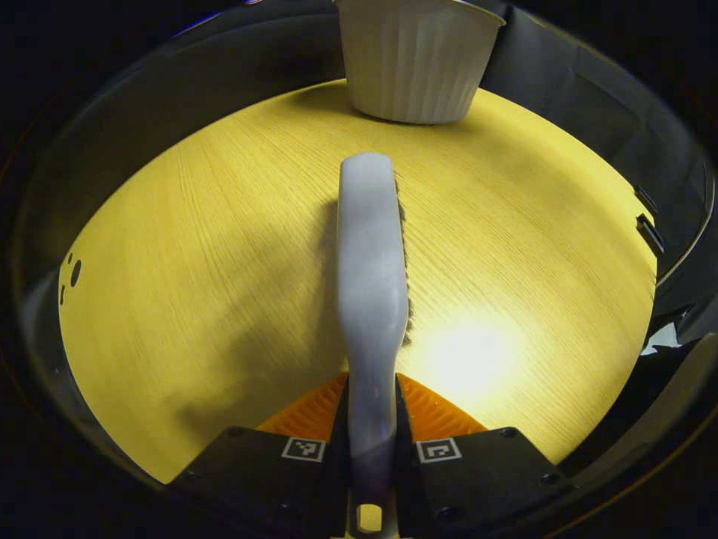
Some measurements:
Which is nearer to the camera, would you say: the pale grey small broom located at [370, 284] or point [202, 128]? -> In this photo, of the pale grey small broom located at [370, 284] and point [202, 128], the one closer to the camera is the pale grey small broom located at [370, 284].
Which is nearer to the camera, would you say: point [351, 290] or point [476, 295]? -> In this photo, of point [351, 290] and point [476, 295], the one closer to the camera is point [351, 290].
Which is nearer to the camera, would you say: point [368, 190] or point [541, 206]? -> In this photo, of point [368, 190] and point [541, 206], the one closer to the camera is point [368, 190].
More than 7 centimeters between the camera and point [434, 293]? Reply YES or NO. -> YES
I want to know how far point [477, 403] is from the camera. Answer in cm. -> The photo places point [477, 403] at a depth of 10.1 centimeters.
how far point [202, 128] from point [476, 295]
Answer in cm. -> Straight-line distance, point [202, 128] to point [476, 295]: 37.4 centimeters.
